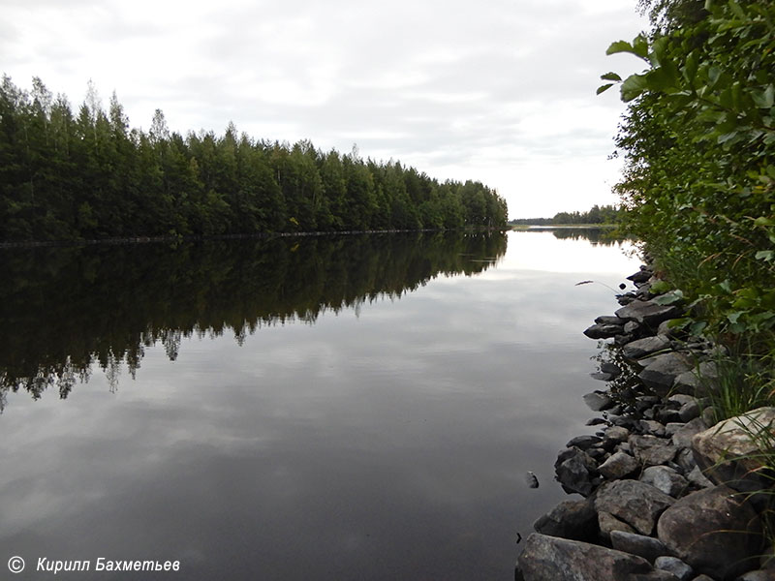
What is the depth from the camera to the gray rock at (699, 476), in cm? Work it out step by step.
Edge pixels: (694, 466), (712, 486)
Physical size across the line of sight ≈ 30.1 cm
Size in the image = √((712 − 694)² + (486 − 466)²) = 27 px
Focal length ≈ 520 px
Depth = focal length × physical size ÷ size in the image = 520 × 30.1 ÷ 27 = 579.7 cm
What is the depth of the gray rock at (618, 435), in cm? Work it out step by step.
Edge pixels: (604, 430), (628, 436)
Physical size across the line of sight ≈ 37.2 cm
Size in the image = √((628 − 604)² + (436 − 430)²) = 25 px
Depth = focal length × physical size ÷ size in the image = 520 × 37.2 ÷ 25 = 773.8 cm
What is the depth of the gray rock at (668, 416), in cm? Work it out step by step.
Edge pixels: (655, 418), (679, 415)
Physical size across the line of sight ≈ 38.7 cm
Size in the image = √((679 − 655)² + (418 − 415)²) = 24 px
Depth = focal length × physical size ÷ size in the image = 520 × 38.7 ÷ 24 = 838.5 cm
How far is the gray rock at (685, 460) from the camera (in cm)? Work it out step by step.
Edge pixels: (682, 450), (689, 473)
Physical size across the line of sight ≈ 29.9 cm
Size in the image = √((689 − 682)² + (473 − 450)²) = 24 px
Depth = focal length × physical size ÷ size in the image = 520 × 29.9 ÷ 24 = 647.8 cm
